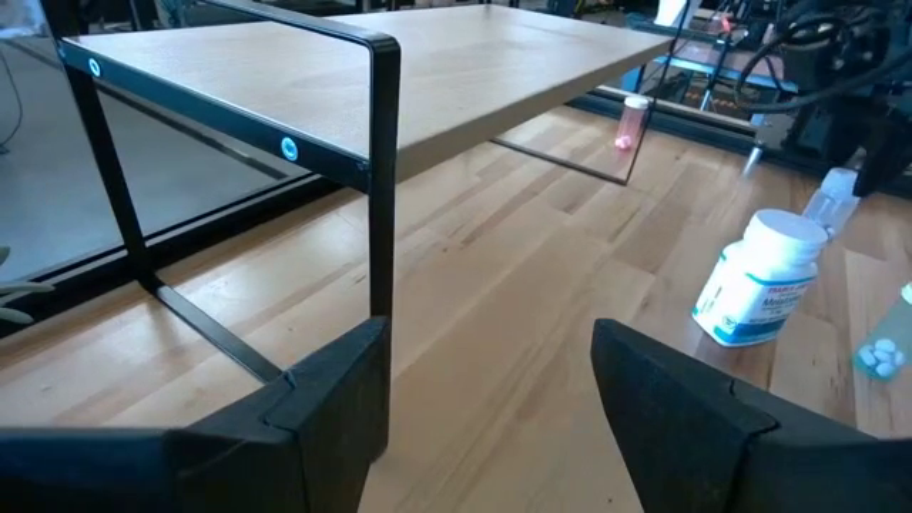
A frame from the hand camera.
Operator: If the gripper moved a little to the right in this view, would it get closer to the round white cap near x=784, y=232?
Robot: yes
Operator: Should a planner that only sees the left half of the picture be able to grasp the white bottle near x=764, y=272?
Robot: no
